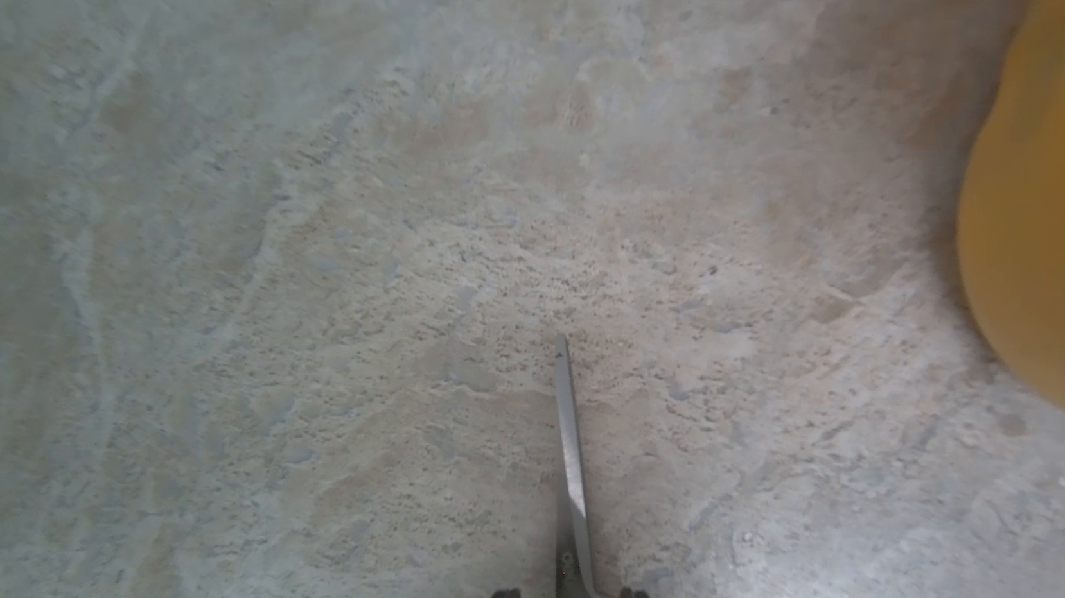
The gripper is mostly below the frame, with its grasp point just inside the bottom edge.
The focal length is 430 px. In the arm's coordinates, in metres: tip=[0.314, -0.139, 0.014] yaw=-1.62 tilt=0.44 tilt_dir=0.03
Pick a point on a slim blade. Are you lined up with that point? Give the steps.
Slim blade: pixel (569, 464)
Spot straight below the gripper: (578, 596)
Gap right in the image ≈ -0.002 m
Gap up in the image ≈ 0.026 m
Image right, in the arm's axes = (cos(yaw), sin(yaw)) = (cos(-1.62), sin(-1.62)) = (-0.049, -0.999)
Image up, in the arm's axes = (-sin(yaw), cos(yaw)) = (0.999, -0.049)
Move = gap right · image right + gap up · image up = -0.002 · (-0.049, -0.999) + 0.026 · (0.999, -0.049) = (0.026, 0.001) m
Target = tip + move = (0.314, -0.139) + (0.026, 0.001) = (0.340, -0.138) m
Length of the move = √(0.026² + 0.001²) = 0.026 m
Lined up (within 0.02 m)? 0.026 ≥ 0.02, so no
